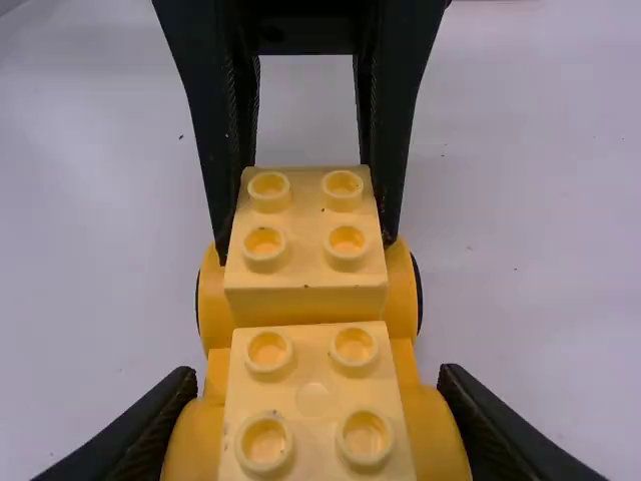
The depth of the surface at x=144, y=234 is 157 millimeters.
The surface at x=32, y=420 sits 108 millimeters from the camera.
Seen from the camera, the surface at x=622, y=210 lies at a depth of 163 millimeters.
The distance of the surface at x=144, y=234 from the surface at x=597, y=311 is about 168 millimeters.
Of the two, the surface at x=442, y=255 and the surface at x=387, y=175, the one nearest the camera is the surface at x=387, y=175.
Along the camera's viewing axis, the surface at x=267, y=96 is 235 millimeters out.
The distance from the surface at x=267, y=96 to the surface at x=32, y=420 is 193 millimeters.
